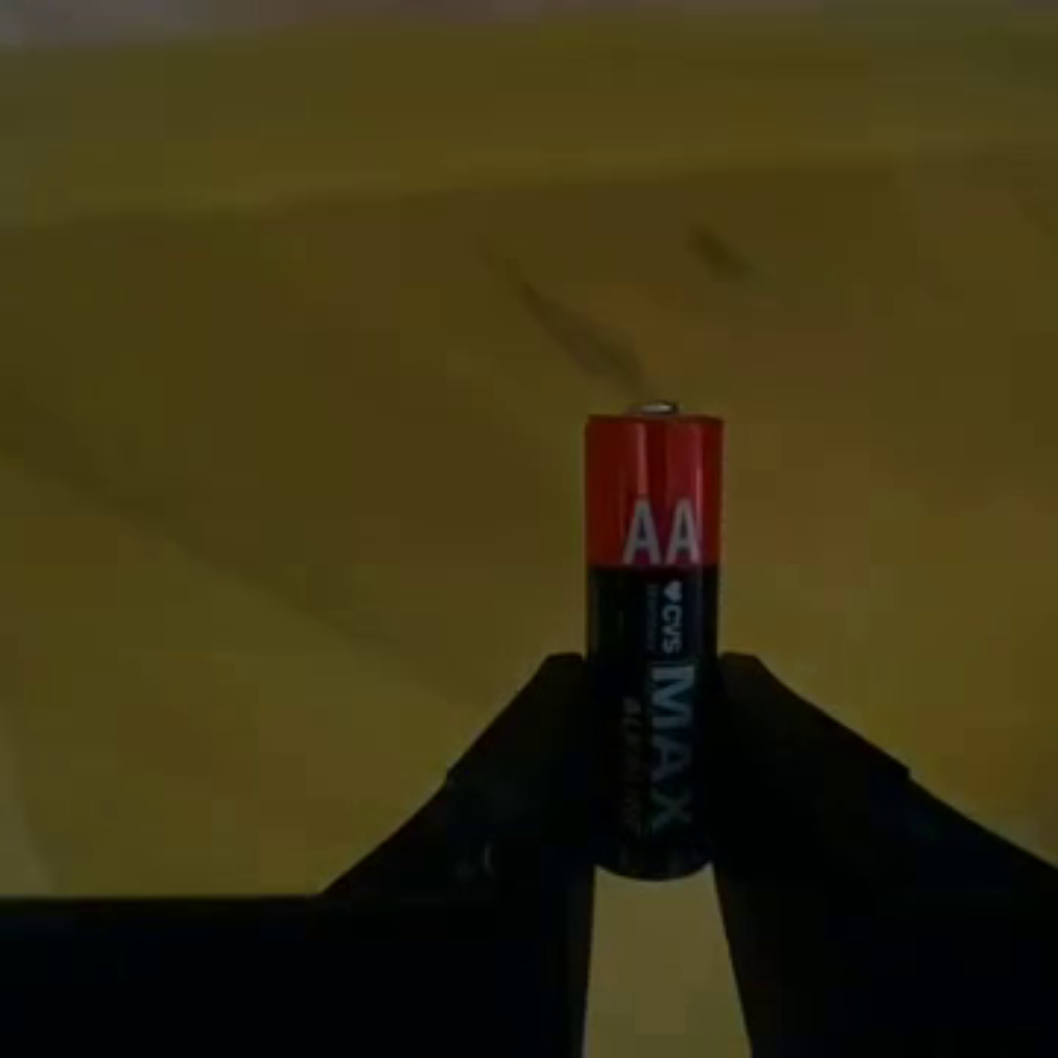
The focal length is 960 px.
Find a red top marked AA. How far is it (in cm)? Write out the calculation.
Position in the image: (653, 486)
Opposite edges: (653, 415), (653, 565)
Size in the image = 565 - 415 = 150 px
True size: about 1.5 cm
Distance = focal length * true size / size in the image = 960 * 1.5 / 150 = 9.6 cm
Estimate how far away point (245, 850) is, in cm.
14.5
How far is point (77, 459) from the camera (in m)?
0.123
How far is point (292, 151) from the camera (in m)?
0.115
